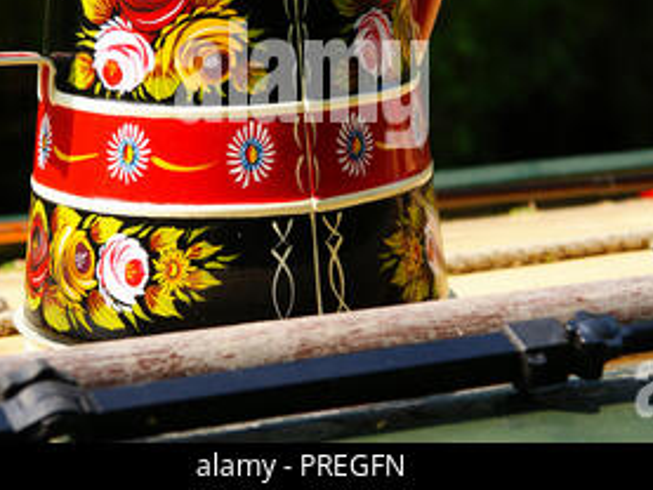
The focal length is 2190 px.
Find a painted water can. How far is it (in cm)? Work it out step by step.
Pixel: (220, 90)
Edge pixels: (36, 151), (437, 10)
Size in pixels = sqrt((437 - 36)^2 + (151 - 10)^2) = 425 px
Actual size: about 25.1 cm
Depth = focal length * actual size / size in pixels = 2190 * 25.1 / 425 = 129.3 cm
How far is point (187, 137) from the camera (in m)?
1.277
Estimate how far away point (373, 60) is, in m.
1.315
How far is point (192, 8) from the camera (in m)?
1.274
